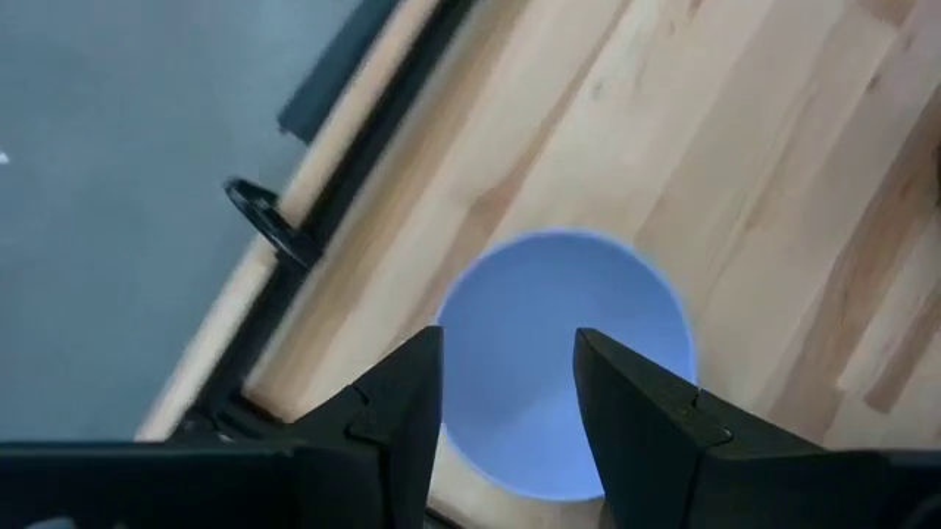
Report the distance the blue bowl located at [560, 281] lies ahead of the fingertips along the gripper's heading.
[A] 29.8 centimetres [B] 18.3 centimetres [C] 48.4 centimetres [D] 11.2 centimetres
[B]
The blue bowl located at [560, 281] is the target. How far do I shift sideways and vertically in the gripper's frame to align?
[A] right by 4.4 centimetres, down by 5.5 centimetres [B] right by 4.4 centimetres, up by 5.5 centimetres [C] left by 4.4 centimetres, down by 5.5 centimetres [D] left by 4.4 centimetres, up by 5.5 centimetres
[A]
